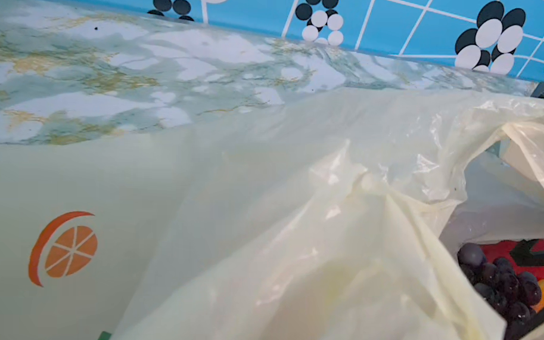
estimated 3D distance, the point at (155, 10) to the point at (473, 60): 524 mm
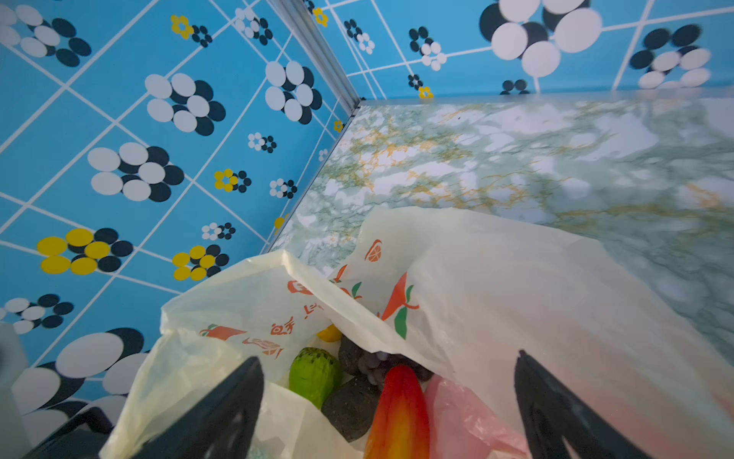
estimated 3D distance, the point at (169, 238) to the point at (306, 44): 498 mm
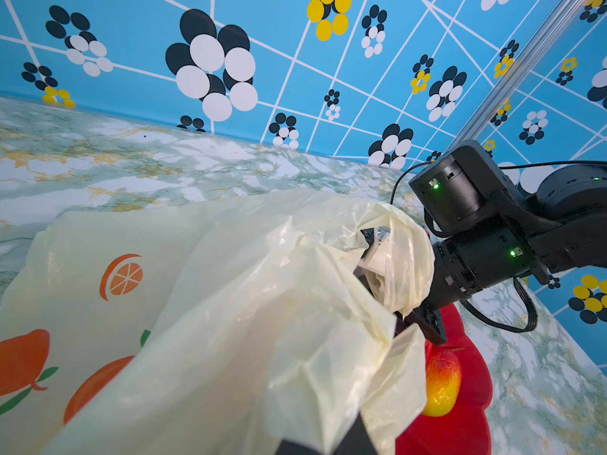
estimated 3D distance, the point at (594, 408) to the point at (277, 110): 775 mm
